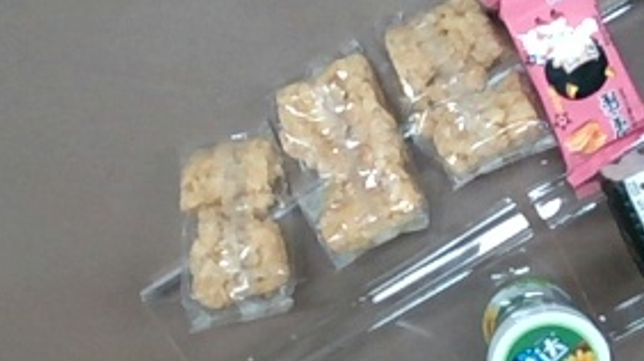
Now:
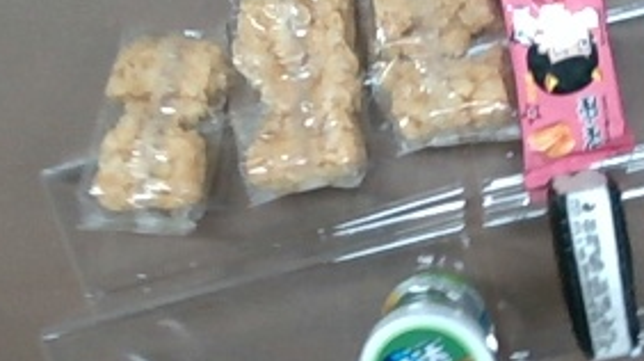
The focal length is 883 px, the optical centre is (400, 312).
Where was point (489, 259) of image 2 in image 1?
[561, 257]
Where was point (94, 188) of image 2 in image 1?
[195, 293]
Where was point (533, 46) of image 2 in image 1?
[548, 63]
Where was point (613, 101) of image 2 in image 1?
[629, 90]
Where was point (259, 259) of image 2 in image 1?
[349, 316]
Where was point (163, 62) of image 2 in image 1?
[224, 168]
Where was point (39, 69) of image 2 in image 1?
[113, 205]
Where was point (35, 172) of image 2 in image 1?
[132, 295]
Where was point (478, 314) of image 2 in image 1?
[571, 304]
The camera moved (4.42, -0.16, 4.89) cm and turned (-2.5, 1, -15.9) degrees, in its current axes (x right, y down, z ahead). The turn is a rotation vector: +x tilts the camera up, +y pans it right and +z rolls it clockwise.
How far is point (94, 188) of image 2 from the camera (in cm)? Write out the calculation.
Match in image 1: (195, 293)
Lens distortion: small
Corrected for the turn = (195, 293) rotated by (2.5, -1, 15.9) degrees = (197, 197)
Disparity in x = 197 − 94 = 103 px
Pixels from centre = 197 − 400 = -203 px
Depth = (focal length × move right − pixels from centre × move ahead) ÷ disparity = (883 × 4.42 − (-203) × 4.89) ÷ 103 = (3902.86 − (-992.67)) ÷ 103 = 4895.53 ÷ 103 = 47.5 cm
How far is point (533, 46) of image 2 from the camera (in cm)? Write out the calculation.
Match in image 1: (548, 63)
Lens distortion: small
Corrected for the turn = (548, 63) rotated by (2.5, -1, 15.9) degrees = (602, 71)
Disparity in x = 602 − 533 = 69 px
Pixels from centre = 602 − 400 = 202 px
Depth = (focal length × move right − pixels from centre × move ahead) ÷ disparity = (883 × 4.42 − 202 × 4.89) ÷ 69 = (3902.86 − 987.78) ÷ 69 = 2915.08 ÷ 69 = 42.2 cm
